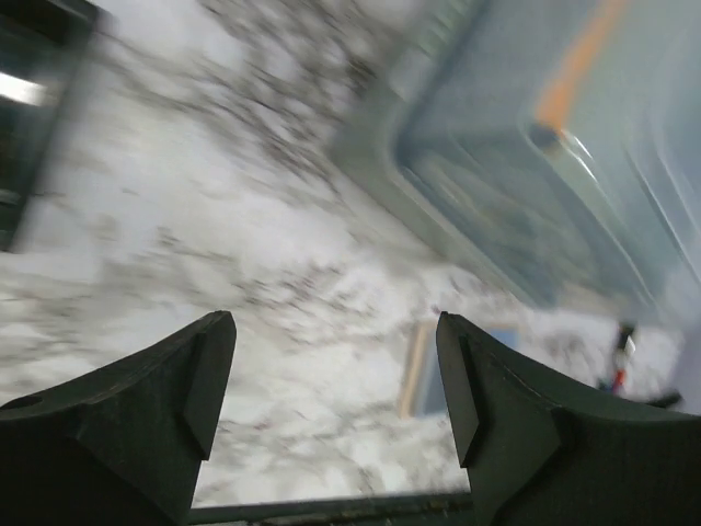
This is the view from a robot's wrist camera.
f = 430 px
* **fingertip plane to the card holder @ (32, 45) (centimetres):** 12.7
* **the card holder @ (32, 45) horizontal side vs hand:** left
